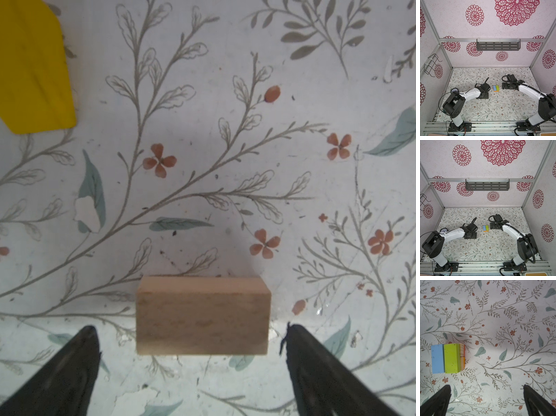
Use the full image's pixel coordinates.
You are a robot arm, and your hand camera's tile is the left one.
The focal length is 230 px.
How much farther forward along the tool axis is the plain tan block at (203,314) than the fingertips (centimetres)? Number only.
1
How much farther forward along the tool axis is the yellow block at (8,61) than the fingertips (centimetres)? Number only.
3
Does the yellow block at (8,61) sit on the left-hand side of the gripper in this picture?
yep
